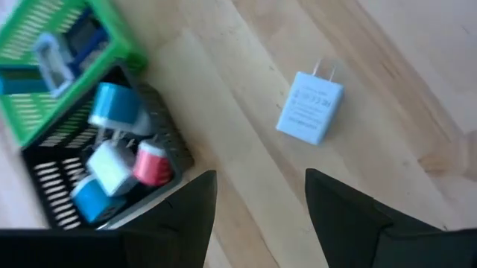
In image terms, is the green tray at (112, 50) left of the end effector? Return a boolean. Answer: True
Should you shift left or right to be lined up with the white charger block? Answer: right
Lateral offset direction of the black tray at (168, 145) relative to the TCP: left or right? Answer: left
Up or down in the image to point at the green tray at (112, 50)? Answer: up
If I'm looking through this camera, how far away is the black tray at (168, 145)? In centimetres, please. Answer: 18.4
How far away does the white charger block sit from the point where this was shot? In centimetres, please. Answer: 17.4
How far past the fingertips, in the pointing direction, is the green tray at (112, 50)? In centimetres, please. Answer: 10.6
